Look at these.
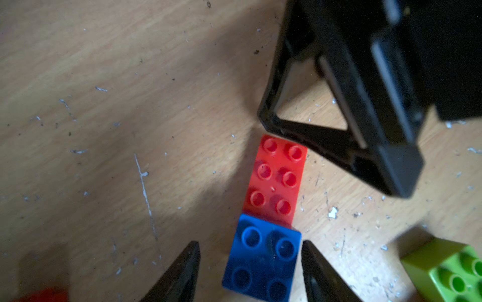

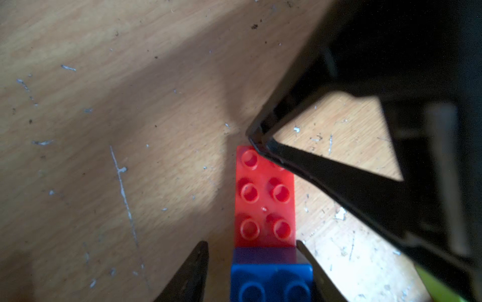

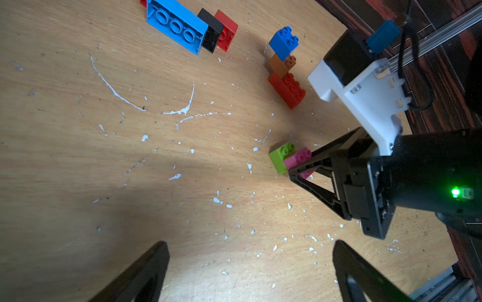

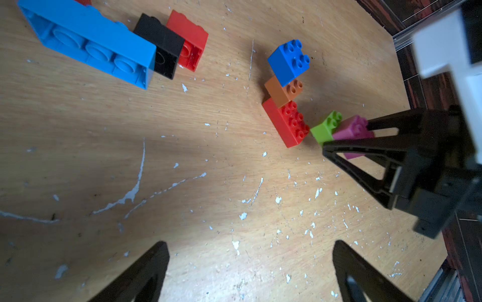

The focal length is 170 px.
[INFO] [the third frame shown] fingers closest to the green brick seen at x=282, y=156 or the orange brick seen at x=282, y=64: The green brick.
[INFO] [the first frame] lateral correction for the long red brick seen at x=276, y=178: Right.
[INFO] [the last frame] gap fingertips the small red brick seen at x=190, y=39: 15.7 centimeters.
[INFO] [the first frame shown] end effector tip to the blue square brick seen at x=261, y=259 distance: 1.0 centimeters.
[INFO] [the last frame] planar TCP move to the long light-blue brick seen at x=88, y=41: 10.5 centimeters left, 9.9 centimeters up.
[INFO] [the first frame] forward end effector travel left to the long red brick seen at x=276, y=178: 2.6 centimeters.
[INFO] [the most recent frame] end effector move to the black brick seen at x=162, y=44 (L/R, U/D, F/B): 6.5 centimeters left, 9.9 centimeters up, 8.9 centimeters forward.
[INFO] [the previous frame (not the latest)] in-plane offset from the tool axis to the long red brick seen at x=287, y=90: 6.7 centimeters right, 4.8 centimeters up.
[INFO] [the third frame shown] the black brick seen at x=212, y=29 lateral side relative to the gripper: Left.
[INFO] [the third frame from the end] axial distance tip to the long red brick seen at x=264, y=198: 0.7 centimeters.
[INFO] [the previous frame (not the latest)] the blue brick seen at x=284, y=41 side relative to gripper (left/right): Right.
